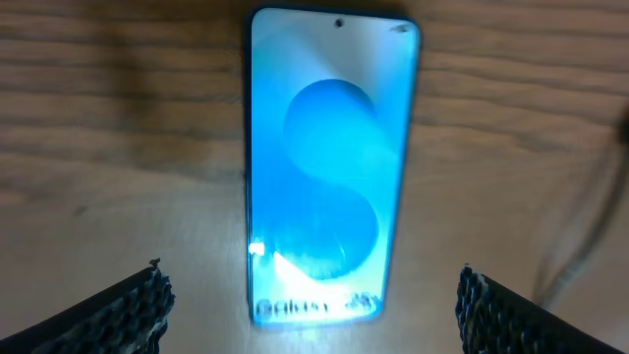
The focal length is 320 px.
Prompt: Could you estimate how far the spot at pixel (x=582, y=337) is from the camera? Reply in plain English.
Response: Depth: 63 mm.

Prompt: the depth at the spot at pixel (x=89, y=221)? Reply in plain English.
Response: Looks like 140 mm.

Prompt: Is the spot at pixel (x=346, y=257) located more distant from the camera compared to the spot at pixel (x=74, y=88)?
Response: Yes

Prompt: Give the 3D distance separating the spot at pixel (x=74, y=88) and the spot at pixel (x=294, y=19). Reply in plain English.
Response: approx 90 mm

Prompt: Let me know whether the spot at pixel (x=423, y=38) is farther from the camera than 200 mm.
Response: No

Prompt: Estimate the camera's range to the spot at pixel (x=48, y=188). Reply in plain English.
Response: That's 133 mm.

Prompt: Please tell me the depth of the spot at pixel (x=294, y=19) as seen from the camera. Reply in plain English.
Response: Somewhere near 123 mm.

